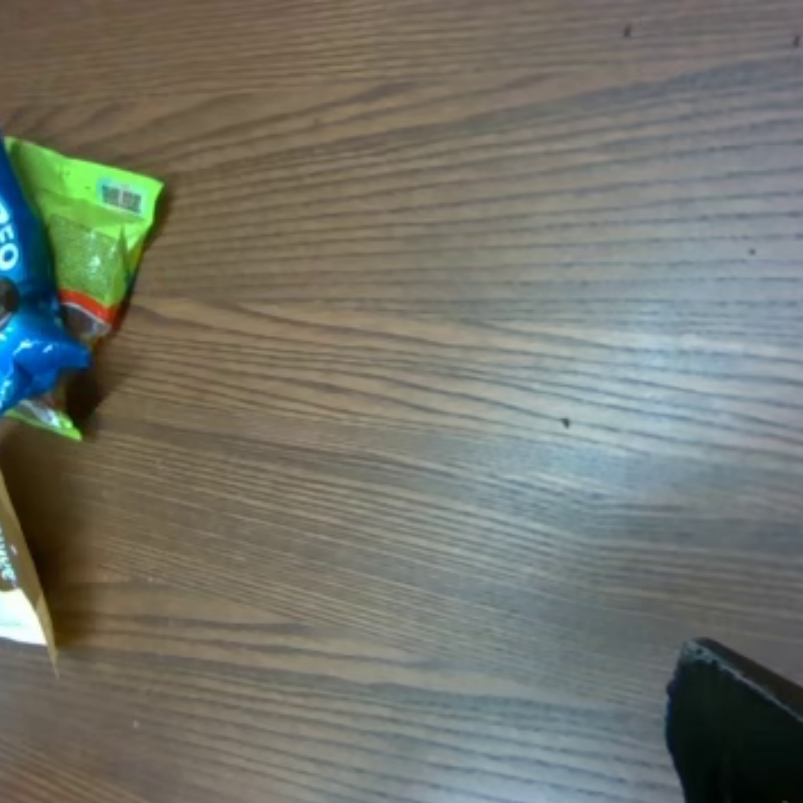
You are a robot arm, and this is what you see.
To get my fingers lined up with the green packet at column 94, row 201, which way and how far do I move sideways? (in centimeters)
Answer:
Left by 13.1cm
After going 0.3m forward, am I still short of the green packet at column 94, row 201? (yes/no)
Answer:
Yes
